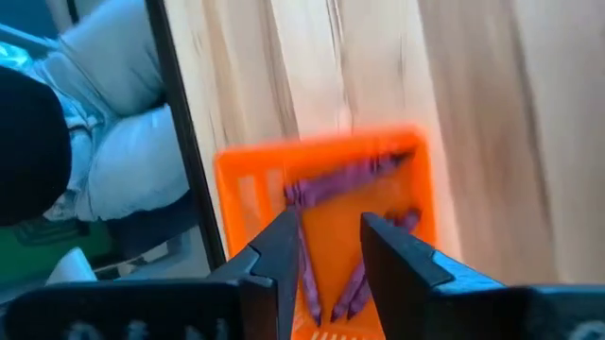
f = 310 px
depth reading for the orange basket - 180 millimeters
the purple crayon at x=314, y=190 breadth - 15 millimeters
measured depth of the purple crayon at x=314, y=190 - 196 millimeters
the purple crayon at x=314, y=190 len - 75 millimeters
